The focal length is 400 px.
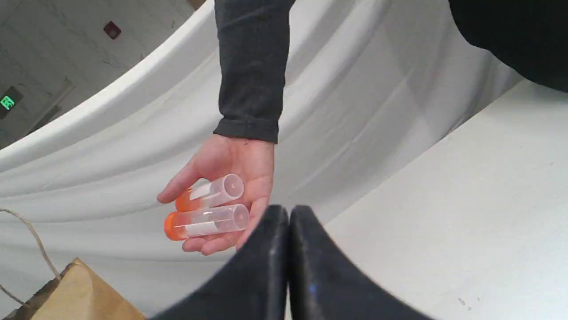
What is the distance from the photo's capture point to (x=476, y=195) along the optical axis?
1.472 ft

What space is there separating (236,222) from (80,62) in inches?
133.91

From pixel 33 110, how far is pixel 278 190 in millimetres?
3049

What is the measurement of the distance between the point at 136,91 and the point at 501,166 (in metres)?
0.846

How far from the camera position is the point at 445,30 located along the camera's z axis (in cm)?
105.7

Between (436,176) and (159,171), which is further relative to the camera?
(159,171)

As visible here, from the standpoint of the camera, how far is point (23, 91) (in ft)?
10.858

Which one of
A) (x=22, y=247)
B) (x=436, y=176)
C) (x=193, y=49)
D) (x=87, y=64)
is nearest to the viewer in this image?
(x=436, y=176)

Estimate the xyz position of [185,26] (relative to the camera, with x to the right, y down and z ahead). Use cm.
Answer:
(-24.8, -26.5, 97.6)

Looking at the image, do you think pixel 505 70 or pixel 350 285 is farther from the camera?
pixel 505 70

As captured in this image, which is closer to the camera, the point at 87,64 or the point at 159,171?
the point at 159,171

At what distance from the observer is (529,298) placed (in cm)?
30.3

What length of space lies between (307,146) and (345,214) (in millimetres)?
458

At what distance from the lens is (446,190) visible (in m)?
0.497

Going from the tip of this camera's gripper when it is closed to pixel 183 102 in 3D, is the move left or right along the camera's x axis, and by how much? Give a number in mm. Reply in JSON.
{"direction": "left", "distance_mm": 271}

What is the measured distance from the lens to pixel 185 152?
108.4 centimetres

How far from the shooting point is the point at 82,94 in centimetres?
331.0

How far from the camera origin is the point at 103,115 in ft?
3.399

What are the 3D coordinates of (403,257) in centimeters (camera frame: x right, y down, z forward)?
(13.1, 13.7, 46.4)

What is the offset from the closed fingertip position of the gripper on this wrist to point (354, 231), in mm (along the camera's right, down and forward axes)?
(95, 108, 463)

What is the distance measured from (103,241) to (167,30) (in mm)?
2340

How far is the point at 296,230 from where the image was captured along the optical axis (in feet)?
0.324

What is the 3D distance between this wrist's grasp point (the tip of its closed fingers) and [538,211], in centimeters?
33.9

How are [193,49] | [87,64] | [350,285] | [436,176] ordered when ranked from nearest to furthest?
[350,285], [436,176], [193,49], [87,64]

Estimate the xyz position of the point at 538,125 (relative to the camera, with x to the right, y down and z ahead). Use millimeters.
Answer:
(289, -13, 472)

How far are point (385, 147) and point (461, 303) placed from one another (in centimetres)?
80.7

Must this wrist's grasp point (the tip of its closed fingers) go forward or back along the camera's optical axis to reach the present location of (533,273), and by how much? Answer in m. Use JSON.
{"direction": "forward", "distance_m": 0.198}
